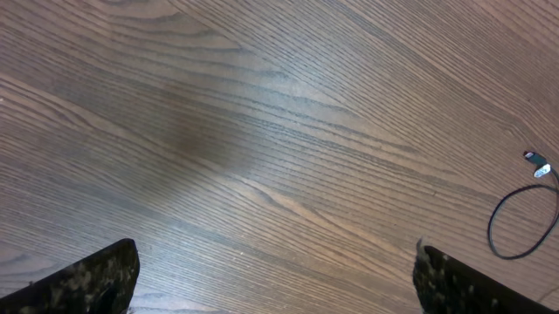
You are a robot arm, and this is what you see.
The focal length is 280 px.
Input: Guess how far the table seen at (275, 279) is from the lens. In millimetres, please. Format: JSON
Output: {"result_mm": 349}
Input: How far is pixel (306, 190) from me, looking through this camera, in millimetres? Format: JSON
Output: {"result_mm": 330}
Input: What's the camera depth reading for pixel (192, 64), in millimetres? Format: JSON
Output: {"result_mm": 276}
